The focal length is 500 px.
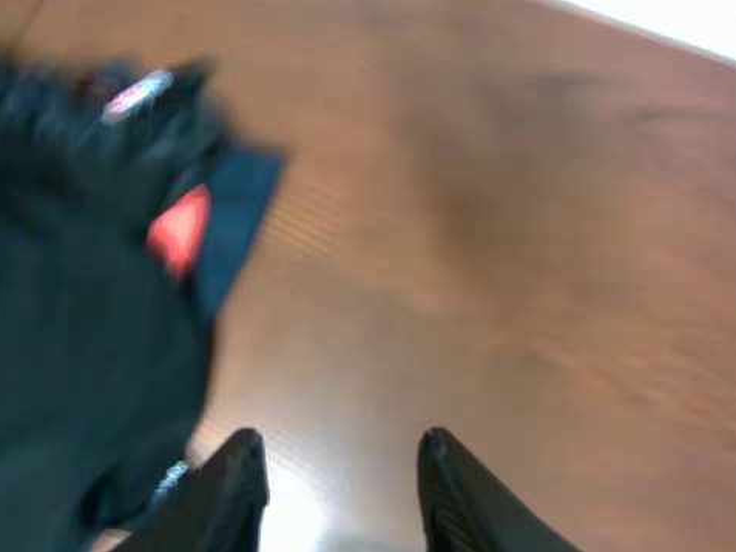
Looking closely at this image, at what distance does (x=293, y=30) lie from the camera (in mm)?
509

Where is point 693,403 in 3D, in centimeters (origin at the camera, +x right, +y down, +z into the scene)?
(27.4, 10.8, 43.3)

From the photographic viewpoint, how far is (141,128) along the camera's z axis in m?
0.439

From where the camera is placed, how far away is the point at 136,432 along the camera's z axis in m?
0.388

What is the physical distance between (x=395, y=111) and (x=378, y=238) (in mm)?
129

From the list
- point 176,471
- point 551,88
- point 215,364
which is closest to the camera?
point 176,471

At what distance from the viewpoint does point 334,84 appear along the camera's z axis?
497mm

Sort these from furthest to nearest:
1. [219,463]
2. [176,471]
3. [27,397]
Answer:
[176,471] > [27,397] > [219,463]

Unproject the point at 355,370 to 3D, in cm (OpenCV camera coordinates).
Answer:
(-1.2, 8.3, 43.9)

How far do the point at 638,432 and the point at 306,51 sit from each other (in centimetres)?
46.7

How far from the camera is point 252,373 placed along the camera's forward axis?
17.23 inches

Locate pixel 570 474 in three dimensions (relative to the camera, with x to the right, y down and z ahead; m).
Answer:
(0.167, 0.164, 0.421)

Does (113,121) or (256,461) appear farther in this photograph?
(113,121)

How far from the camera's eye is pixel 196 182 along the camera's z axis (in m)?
0.431

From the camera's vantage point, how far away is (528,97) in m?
0.492

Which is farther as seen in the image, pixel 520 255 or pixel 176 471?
pixel 520 255

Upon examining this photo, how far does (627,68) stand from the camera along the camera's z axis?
49.8 cm

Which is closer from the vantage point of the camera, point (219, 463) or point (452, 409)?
point (219, 463)

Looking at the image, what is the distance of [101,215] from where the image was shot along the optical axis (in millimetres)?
412

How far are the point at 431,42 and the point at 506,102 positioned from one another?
0.098 m

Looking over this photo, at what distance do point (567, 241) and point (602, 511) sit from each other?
22.9 centimetres

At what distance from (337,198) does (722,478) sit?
0.403 metres

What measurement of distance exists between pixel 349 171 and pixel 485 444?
0.273 metres
